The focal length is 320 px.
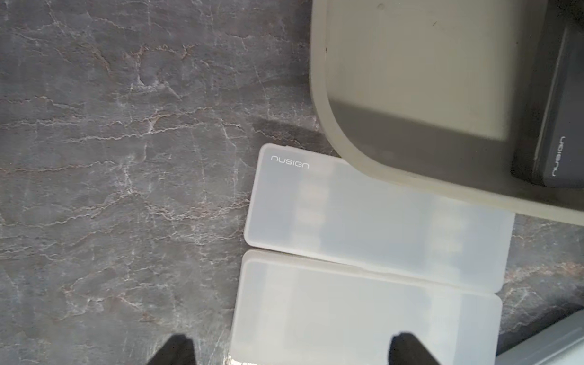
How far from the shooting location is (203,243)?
0.793 ft

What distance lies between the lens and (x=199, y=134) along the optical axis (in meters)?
0.238

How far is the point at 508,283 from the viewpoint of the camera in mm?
277

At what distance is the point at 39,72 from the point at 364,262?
0.267 m

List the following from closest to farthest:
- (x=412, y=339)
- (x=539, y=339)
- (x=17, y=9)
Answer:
(x=412, y=339), (x=17, y=9), (x=539, y=339)

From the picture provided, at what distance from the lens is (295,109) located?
0.809 feet

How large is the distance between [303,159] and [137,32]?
0.498 ft

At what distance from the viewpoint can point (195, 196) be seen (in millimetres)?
240

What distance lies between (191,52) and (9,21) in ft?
0.422

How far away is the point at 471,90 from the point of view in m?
0.261

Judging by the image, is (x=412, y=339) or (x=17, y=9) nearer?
(x=412, y=339)

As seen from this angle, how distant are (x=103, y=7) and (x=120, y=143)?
94 mm

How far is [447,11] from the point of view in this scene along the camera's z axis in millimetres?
255

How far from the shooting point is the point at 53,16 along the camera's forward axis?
0.223m

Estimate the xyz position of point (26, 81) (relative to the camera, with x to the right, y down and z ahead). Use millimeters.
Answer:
(-191, -69, 222)

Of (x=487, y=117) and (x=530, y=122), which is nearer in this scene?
(x=530, y=122)

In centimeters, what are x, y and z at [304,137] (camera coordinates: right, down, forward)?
(1.0, -3.4, 24.8)

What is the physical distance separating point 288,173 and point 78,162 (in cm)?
15.4

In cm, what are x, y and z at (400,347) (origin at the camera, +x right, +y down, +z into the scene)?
(3.0, 4.3, 9.1)

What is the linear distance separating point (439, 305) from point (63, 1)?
1.130 ft

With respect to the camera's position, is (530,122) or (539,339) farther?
(539,339)

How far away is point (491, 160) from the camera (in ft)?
0.872

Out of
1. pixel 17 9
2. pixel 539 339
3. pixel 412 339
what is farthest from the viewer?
pixel 539 339
